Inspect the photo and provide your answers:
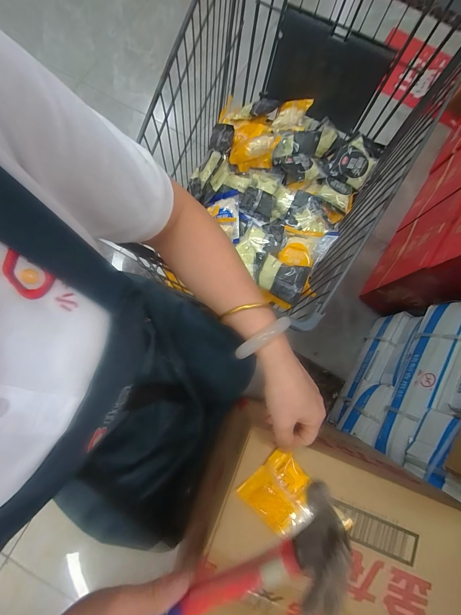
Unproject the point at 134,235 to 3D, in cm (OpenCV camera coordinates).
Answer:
(-9.6, -7.2, 27.1)

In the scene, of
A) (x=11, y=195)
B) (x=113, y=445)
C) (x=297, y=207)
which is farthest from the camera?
(x=297, y=207)

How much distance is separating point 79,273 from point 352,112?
0.71 metres

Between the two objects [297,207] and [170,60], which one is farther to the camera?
[297,207]

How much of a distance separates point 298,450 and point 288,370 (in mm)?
117

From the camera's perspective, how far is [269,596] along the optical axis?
29.3cm

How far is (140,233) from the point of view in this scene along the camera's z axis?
0.27m

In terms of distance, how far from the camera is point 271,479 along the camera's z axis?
307 millimetres

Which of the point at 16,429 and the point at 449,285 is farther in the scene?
the point at 449,285

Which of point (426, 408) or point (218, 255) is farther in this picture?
point (426, 408)

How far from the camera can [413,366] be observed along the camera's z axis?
0.69m

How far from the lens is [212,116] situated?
602 millimetres

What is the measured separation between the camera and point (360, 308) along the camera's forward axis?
1.07 m

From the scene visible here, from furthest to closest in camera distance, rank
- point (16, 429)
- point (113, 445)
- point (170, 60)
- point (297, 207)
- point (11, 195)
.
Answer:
point (297, 207)
point (113, 445)
point (170, 60)
point (16, 429)
point (11, 195)

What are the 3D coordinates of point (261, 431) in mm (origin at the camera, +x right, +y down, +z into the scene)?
(38, 150, 327)

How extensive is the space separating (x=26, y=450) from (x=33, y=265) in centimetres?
13.2

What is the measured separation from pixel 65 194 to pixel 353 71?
0.65 m

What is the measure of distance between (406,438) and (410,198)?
0.98m

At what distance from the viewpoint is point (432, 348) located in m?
0.67

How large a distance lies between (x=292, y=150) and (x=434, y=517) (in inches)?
25.11

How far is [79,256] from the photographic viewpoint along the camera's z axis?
191 millimetres

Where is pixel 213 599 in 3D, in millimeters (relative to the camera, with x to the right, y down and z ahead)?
(-13, 226, 209)

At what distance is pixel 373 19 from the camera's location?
1.763 ft
